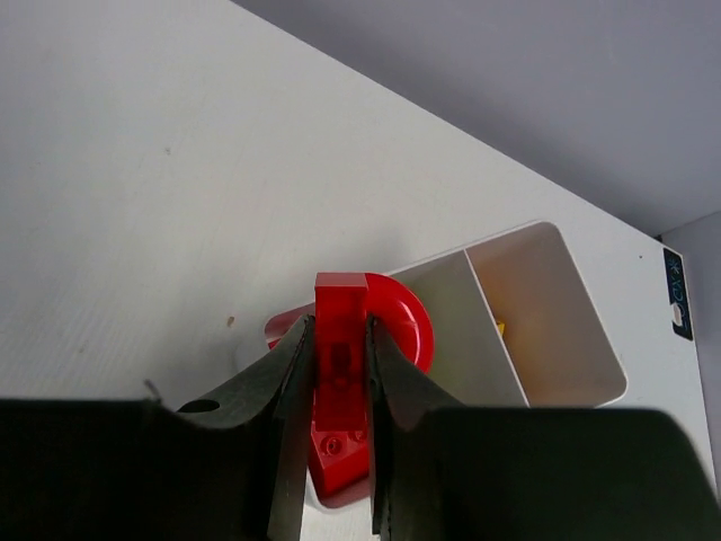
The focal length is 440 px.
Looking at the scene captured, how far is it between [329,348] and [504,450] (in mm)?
98

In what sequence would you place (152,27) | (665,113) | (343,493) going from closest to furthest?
(343,493)
(152,27)
(665,113)

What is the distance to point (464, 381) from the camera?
9.42 inches

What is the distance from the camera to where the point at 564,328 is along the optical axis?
0.767ft

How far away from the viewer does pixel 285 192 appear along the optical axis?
0.319 meters

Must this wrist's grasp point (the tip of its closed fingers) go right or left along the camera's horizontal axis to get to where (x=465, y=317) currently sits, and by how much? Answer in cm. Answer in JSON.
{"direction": "right", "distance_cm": 6.1}

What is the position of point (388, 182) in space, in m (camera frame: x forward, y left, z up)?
(0.365, -0.022, 0.078)

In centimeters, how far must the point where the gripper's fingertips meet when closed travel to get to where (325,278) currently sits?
2.1

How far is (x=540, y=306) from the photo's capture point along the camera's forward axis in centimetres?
24.4

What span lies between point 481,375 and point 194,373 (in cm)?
16.0

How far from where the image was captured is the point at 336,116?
0.364 m

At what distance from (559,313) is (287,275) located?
0.169m

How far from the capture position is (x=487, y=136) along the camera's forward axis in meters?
0.478

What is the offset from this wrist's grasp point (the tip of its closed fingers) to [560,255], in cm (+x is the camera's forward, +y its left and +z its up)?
(7.8, -11.0, 2.8)

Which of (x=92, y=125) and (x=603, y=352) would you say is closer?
(x=603, y=352)

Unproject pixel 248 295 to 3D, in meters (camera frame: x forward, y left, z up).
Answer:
(0.281, 0.072, -0.012)

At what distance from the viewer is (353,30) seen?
40.1 centimetres

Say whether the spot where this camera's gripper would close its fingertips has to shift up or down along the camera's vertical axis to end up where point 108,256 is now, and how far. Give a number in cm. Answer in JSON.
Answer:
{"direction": "up", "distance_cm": 2.8}

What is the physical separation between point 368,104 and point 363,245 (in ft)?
0.449

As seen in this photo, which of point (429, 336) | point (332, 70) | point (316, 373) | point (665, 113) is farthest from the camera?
point (665, 113)

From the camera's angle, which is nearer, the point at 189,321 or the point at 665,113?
the point at 189,321

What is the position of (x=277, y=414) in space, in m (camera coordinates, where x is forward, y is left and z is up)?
(0.072, 0.014, -0.022)

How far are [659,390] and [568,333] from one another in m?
0.289

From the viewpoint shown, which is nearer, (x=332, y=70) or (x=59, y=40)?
(x=59, y=40)

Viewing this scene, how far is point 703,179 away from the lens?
1.575 feet

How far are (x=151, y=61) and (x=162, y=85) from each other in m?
0.020

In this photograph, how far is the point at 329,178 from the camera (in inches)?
13.37
